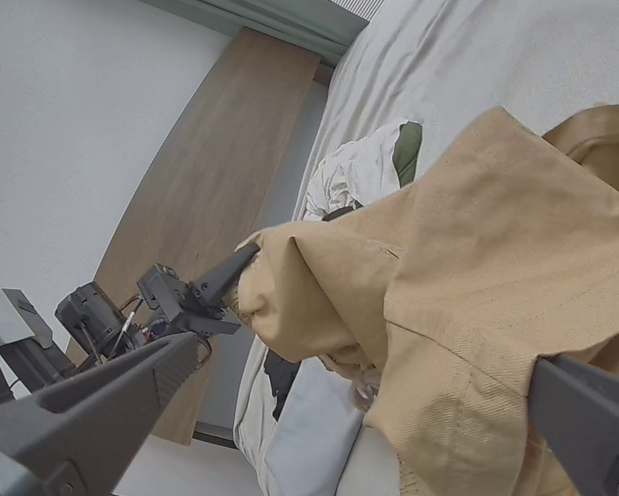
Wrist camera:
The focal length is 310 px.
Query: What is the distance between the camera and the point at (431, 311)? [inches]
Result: 5.3 inches or so.
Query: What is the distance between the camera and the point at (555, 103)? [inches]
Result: 7.9 inches or so.
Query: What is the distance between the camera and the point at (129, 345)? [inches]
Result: 12.0 inches or so.
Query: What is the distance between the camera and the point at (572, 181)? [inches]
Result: 4.6 inches or so.
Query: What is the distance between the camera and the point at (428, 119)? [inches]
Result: 16.0 inches or so.
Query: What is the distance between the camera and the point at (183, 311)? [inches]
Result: 10.8 inches or so.
